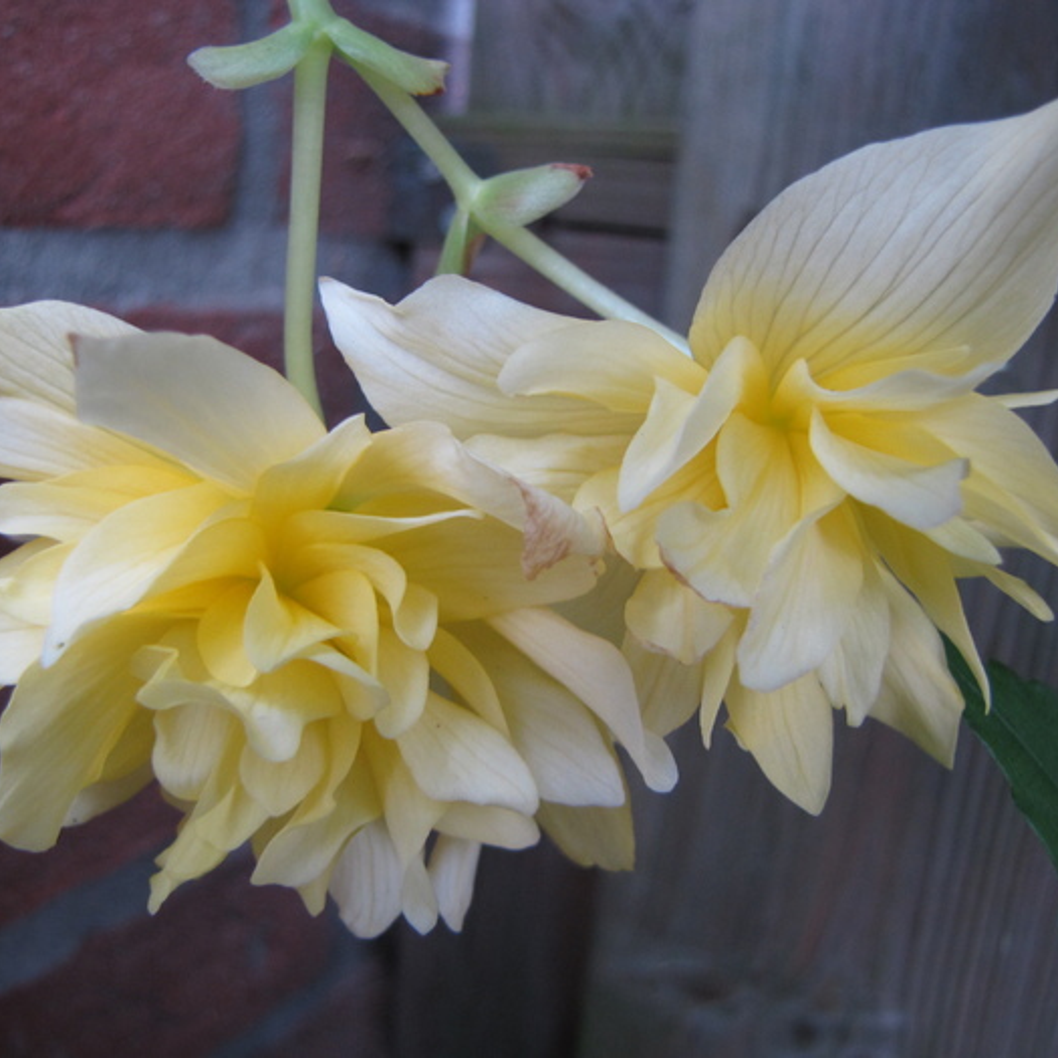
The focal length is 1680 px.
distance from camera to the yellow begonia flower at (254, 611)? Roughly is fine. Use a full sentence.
In camera coordinates, the yellow begonia flower at (254, 611) has a depth of 16 centimetres.
